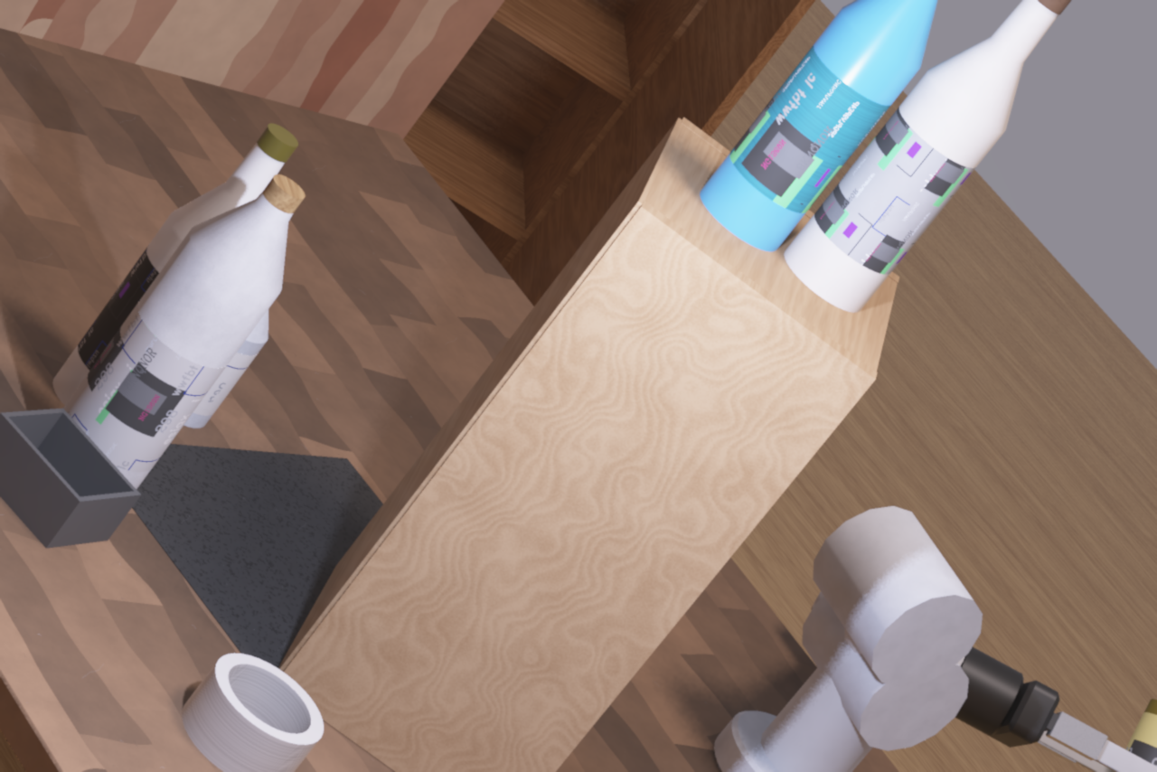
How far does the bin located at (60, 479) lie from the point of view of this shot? ~2.94 m
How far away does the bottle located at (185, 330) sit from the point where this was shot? ~2.98 m
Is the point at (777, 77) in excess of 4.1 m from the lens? Yes
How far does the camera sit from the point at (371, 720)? ~3.00 m
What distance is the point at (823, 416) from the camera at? ~2.85 m
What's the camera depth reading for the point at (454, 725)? ~2.99 m
